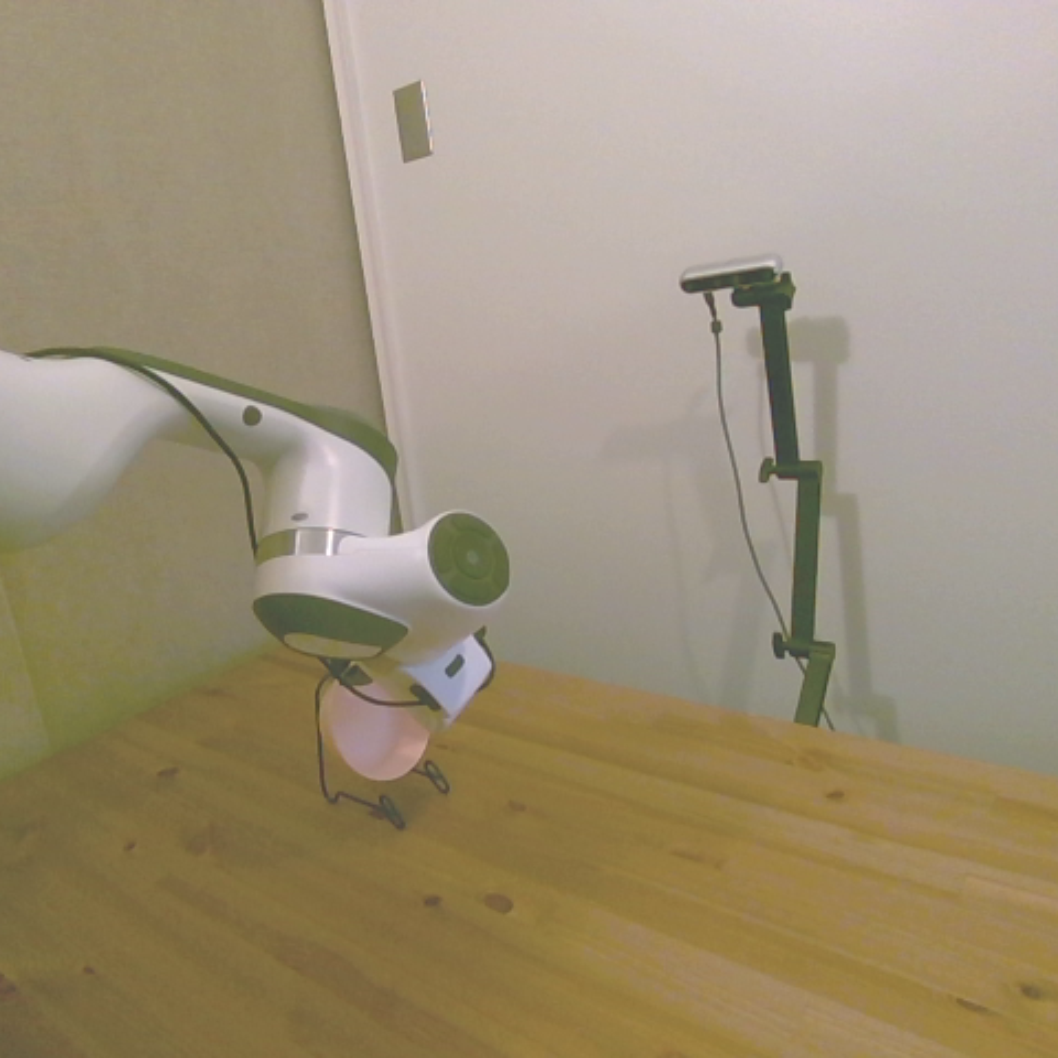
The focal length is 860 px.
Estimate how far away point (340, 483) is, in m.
0.61
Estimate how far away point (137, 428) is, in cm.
50.6
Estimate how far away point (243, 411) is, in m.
0.58
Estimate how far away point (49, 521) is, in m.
0.46
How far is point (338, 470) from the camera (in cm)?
61.6
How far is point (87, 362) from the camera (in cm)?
50.2
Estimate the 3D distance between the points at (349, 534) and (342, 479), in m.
0.04
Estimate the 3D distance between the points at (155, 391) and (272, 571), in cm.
14.3
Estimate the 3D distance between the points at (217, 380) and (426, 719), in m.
0.36
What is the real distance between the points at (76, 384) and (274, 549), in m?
0.17
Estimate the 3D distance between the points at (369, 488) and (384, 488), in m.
0.02
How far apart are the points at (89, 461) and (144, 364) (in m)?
0.09
